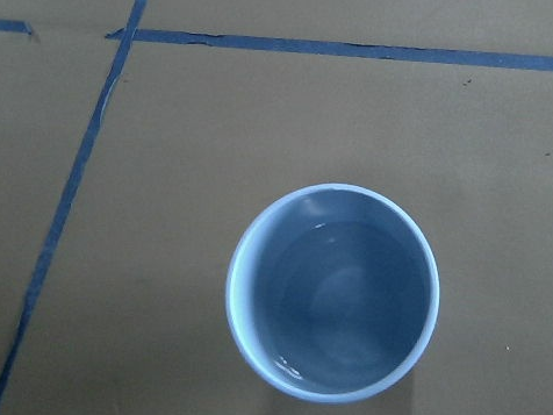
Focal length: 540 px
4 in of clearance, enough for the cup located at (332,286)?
yes

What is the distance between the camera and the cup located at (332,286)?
278 mm

